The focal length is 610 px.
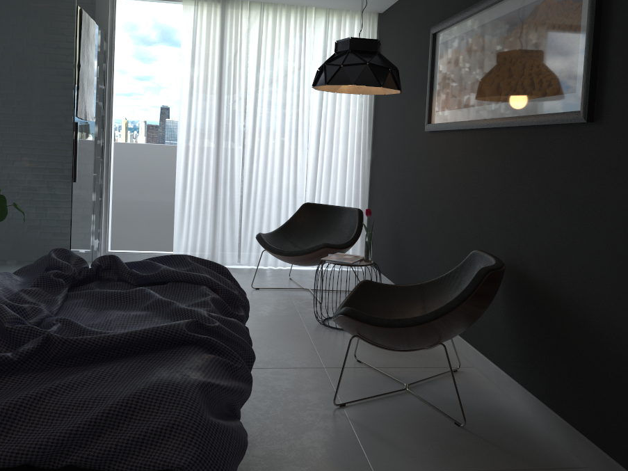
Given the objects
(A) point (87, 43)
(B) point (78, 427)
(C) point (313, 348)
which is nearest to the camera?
(B) point (78, 427)

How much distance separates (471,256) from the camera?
10.6 feet

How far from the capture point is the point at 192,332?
2030mm

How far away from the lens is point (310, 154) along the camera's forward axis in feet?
19.2

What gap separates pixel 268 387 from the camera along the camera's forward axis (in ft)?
10.0

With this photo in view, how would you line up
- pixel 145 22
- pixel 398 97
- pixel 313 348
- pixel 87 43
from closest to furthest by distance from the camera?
pixel 313 348 → pixel 87 43 → pixel 398 97 → pixel 145 22

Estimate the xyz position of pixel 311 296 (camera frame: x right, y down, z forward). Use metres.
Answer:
(-0.02, 0.48, 4.91)

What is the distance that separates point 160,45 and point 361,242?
267 cm

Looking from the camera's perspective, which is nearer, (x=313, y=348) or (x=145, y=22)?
(x=313, y=348)

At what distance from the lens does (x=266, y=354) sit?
353 centimetres

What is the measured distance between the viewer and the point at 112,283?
2.66m

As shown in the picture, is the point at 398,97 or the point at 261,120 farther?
the point at 261,120

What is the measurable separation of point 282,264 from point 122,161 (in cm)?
179

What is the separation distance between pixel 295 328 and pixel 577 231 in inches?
80.4

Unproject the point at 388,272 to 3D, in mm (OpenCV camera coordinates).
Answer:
(633, 311, 5262)

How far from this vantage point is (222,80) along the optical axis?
561 centimetres

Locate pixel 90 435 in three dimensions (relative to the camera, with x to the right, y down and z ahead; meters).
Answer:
(-0.56, 0.50, 1.59)

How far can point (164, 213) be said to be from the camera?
19.2ft

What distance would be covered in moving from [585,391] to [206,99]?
4.20 metres

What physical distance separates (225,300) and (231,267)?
10.9ft

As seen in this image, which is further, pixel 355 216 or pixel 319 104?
pixel 319 104

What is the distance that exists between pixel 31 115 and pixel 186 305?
9.04 ft

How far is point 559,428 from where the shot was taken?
8.67 feet
